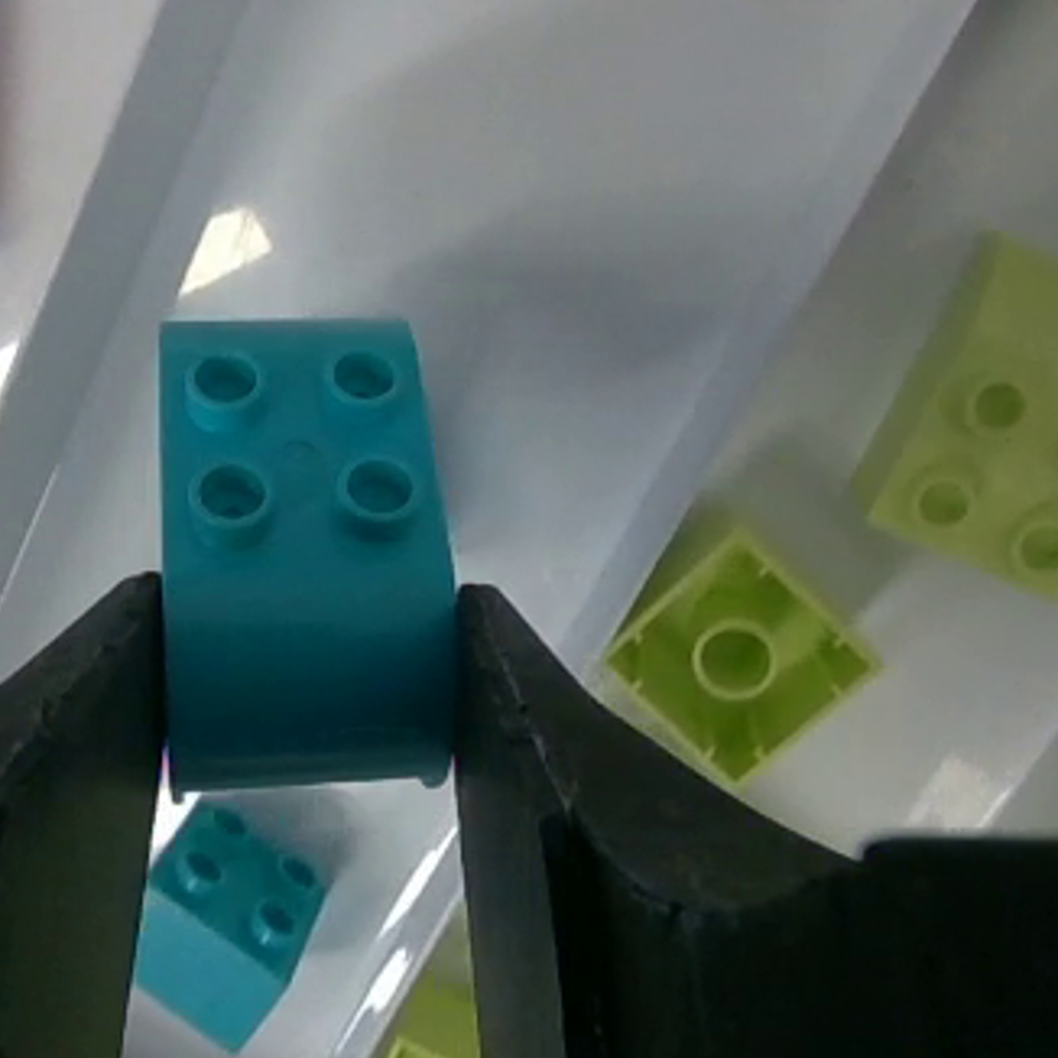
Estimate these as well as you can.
Q1. What's the span of the teal lego at <306, 520> along its longest direction?
[1] 13 centimeters [2] 6 centimeters [3] 8 centimeters [4] 20 centimeters
A1. 2

Q2. How broad is the teal lego at <306, 520>?
[1] 7 centimeters [2] 3 centimeters
A2. 2

